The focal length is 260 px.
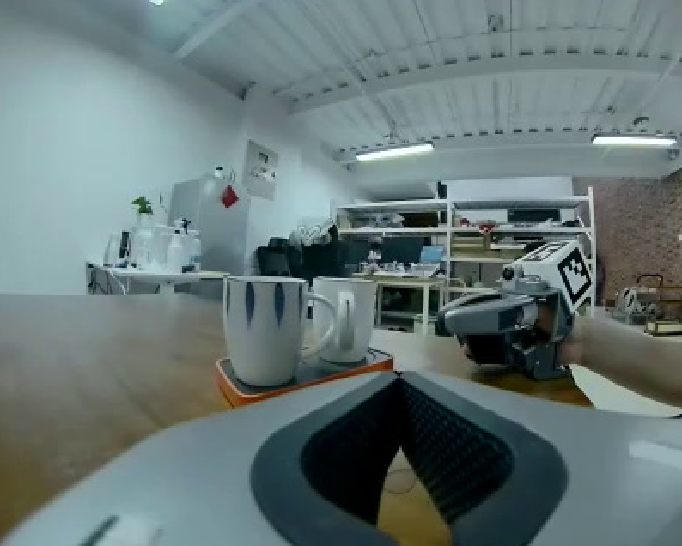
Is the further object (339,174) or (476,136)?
(339,174)

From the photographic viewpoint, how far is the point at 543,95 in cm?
211.6

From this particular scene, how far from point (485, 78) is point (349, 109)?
6.092 feet

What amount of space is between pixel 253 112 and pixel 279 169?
77.1cm

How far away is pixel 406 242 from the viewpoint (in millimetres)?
3327

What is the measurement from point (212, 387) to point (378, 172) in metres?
4.875

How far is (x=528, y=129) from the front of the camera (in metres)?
2.908

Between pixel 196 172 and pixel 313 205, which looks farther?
pixel 313 205

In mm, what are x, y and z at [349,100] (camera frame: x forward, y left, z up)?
(2804, -40, 2106)

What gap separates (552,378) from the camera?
248 mm

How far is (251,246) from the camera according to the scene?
2.963m

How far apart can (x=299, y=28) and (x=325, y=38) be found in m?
0.283

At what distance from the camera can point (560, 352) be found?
24.5cm

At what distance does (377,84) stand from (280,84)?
4.035 ft

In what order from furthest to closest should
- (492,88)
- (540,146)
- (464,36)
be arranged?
1. (540,146)
2. (492,88)
3. (464,36)

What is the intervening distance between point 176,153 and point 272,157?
3.933ft

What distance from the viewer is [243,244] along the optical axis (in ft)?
7.804

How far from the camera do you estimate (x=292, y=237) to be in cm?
200.6

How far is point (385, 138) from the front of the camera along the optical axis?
394.2 centimetres

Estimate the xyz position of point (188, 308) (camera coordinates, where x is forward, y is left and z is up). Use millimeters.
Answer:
(653, 399, -95)

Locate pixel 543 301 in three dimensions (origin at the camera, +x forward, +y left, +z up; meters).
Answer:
(0.237, -0.224, -0.037)

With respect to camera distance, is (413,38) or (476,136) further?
(476,136)

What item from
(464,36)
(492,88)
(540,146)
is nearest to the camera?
(464,36)
